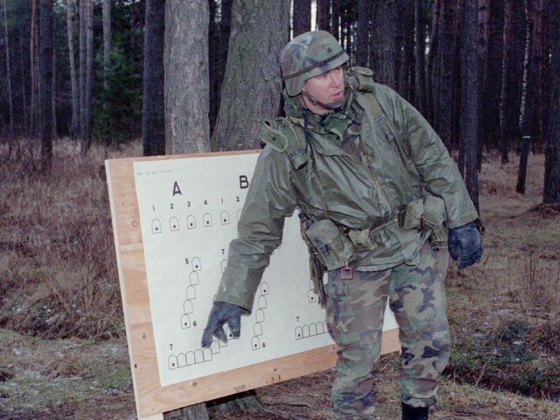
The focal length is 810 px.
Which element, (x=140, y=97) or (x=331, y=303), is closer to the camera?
(x=331, y=303)

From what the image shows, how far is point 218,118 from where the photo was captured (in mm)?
5436

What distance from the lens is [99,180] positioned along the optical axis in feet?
54.0

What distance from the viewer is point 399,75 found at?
18.1 metres

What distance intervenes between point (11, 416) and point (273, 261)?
8.10 ft

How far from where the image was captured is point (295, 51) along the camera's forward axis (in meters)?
4.06

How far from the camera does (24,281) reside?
951 centimetres

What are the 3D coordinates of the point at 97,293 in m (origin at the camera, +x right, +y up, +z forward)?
(-1.91, -0.88, 8.70)

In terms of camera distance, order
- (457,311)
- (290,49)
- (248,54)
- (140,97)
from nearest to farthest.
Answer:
(290,49) → (248,54) → (457,311) → (140,97)

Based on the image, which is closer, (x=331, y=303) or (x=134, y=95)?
(x=331, y=303)

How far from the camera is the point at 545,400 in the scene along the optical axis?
6.29 metres

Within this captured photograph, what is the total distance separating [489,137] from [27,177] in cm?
2371

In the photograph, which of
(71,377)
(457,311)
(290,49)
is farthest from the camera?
(457,311)

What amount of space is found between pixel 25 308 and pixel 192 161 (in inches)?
206

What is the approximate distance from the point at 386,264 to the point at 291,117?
2.92 feet

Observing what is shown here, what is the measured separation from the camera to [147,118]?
45.7ft

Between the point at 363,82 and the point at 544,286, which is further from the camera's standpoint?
the point at 544,286

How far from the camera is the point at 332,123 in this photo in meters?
4.13

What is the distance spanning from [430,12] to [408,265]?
103 ft

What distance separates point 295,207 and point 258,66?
1473 mm

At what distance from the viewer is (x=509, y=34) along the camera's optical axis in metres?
29.9

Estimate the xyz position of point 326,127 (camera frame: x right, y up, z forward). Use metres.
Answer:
(0.24, 0.42, 4.13)

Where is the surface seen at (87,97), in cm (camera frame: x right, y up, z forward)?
(-622, 362, 2743)
